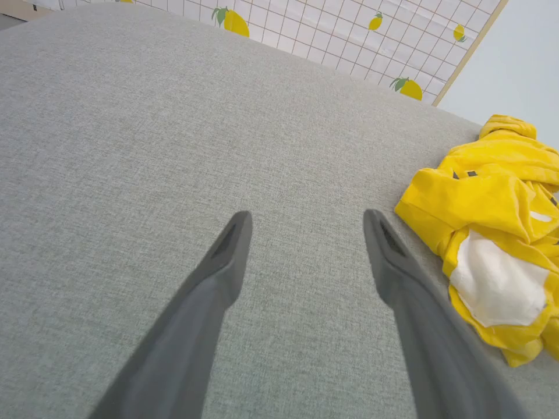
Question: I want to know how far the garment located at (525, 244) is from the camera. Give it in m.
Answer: ~0.174 m

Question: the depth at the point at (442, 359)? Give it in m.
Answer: ~0.054 m

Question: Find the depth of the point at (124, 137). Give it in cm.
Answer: ~20.2 cm

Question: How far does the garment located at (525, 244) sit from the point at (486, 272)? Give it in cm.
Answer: ~3.7 cm

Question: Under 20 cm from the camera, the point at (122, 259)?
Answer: yes

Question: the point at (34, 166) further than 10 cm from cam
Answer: yes

